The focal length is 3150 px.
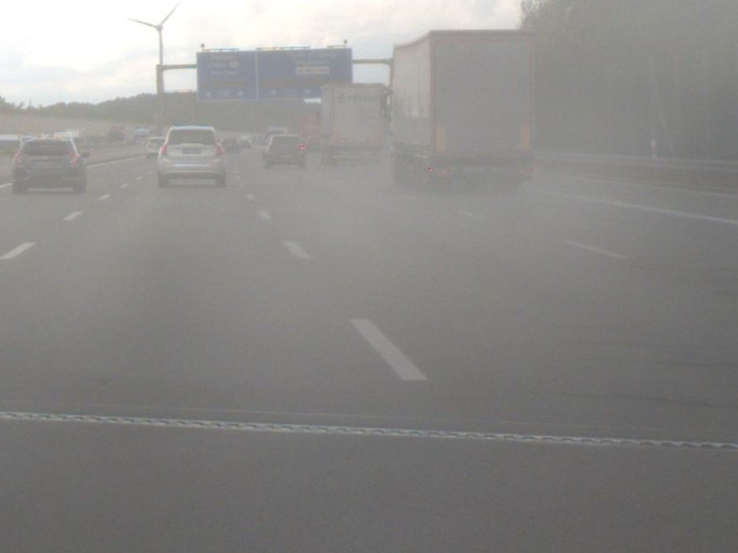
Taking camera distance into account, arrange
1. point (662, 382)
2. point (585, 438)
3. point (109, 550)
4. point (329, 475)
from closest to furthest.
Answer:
point (109, 550) < point (329, 475) < point (585, 438) < point (662, 382)

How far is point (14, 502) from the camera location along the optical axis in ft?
42.5

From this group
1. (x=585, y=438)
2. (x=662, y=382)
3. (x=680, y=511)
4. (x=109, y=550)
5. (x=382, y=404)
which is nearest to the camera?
(x=109, y=550)

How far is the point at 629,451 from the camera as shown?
14941 mm

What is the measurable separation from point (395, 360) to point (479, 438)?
197 inches

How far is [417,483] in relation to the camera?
13906mm

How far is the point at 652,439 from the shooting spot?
1580 cm

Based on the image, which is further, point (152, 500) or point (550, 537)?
point (152, 500)

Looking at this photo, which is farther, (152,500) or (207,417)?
(207,417)

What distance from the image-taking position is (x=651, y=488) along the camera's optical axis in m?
13.6

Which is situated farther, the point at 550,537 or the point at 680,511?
the point at 680,511

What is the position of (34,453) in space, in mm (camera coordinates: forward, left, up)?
(14814, 1577, -829)

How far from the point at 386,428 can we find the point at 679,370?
13.2 feet

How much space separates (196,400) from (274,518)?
5.57m

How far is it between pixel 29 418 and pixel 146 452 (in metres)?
2.17

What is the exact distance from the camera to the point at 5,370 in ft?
64.4

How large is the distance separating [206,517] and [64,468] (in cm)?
197

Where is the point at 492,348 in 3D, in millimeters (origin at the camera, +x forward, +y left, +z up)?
(22152, -861, -498)

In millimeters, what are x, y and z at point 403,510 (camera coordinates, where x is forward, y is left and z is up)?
(12728, -139, -933)

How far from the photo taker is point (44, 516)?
12479 millimetres

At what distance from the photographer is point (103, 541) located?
1182 centimetres

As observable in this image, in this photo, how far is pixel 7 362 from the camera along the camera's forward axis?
20.5 m

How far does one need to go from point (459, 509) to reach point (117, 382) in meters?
6.53
